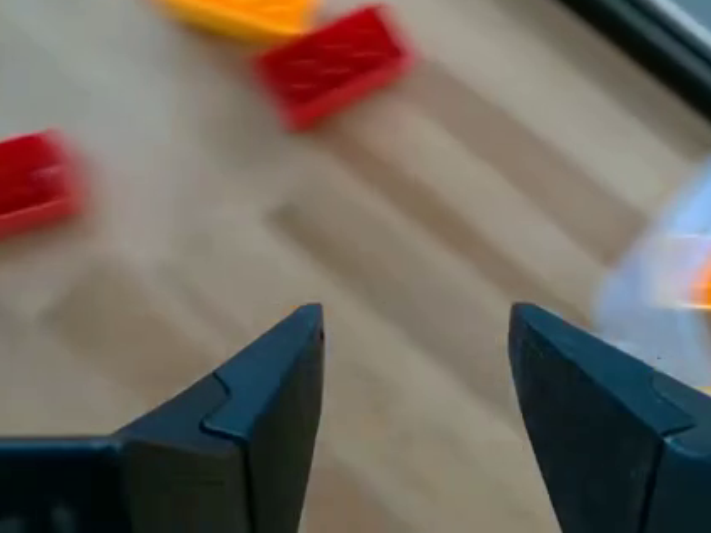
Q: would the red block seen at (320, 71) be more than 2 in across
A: no
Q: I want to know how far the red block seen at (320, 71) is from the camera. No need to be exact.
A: 24 cm
